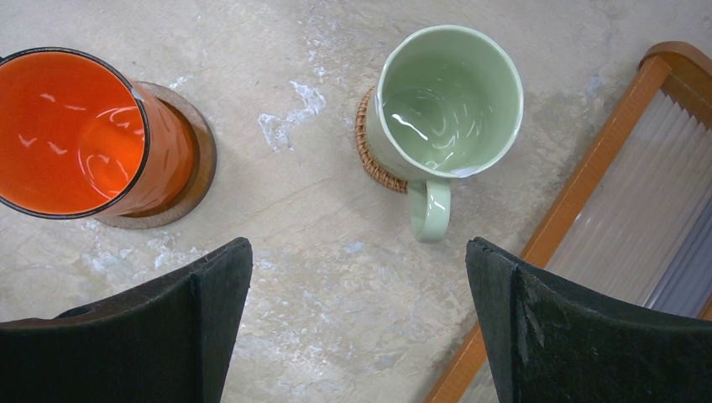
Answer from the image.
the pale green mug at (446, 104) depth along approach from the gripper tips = 16.0 cm
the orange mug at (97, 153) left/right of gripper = left
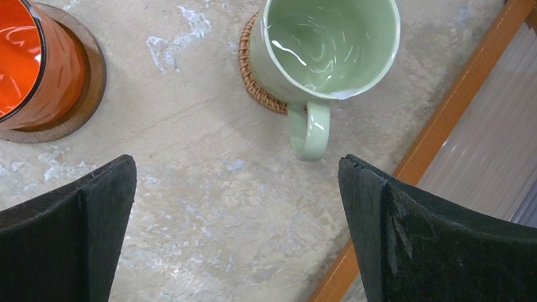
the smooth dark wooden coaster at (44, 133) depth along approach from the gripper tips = 8.1 cm
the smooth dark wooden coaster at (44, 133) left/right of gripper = left
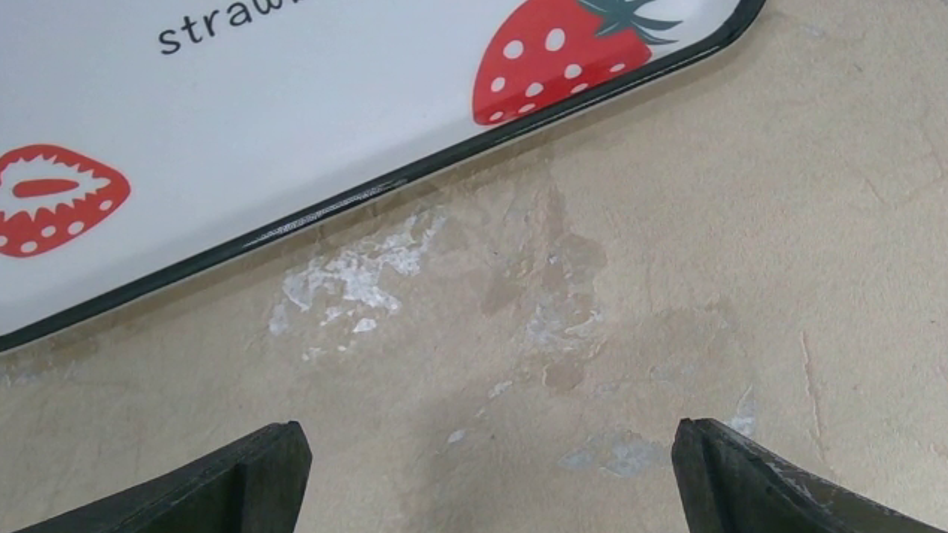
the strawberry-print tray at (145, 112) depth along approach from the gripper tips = 15.1 cm
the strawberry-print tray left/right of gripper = left
